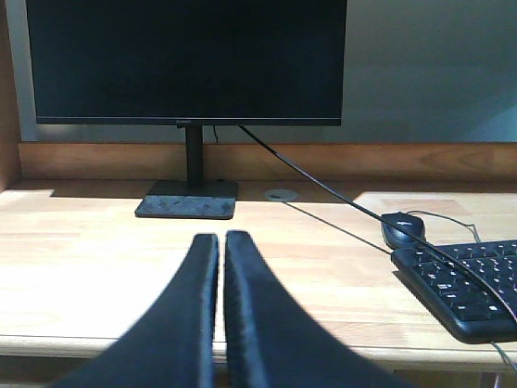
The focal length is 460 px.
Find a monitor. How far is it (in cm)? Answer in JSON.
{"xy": [184, 35], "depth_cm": 76.7}
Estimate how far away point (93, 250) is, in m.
0.671
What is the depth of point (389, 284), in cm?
56.7
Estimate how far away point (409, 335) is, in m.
0.480
